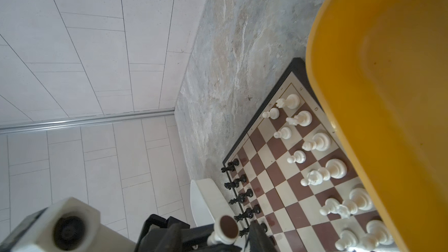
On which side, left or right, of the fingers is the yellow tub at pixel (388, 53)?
right
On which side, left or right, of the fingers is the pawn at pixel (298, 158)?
right
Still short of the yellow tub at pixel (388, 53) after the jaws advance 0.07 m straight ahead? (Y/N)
Y
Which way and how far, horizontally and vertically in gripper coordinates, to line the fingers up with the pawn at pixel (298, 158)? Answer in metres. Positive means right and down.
(0.113, 0.042)
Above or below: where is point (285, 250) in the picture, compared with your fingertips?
below
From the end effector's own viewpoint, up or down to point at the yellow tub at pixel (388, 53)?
up
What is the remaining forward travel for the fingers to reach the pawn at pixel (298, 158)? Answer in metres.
0.128
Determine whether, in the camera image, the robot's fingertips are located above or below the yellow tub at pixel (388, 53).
below
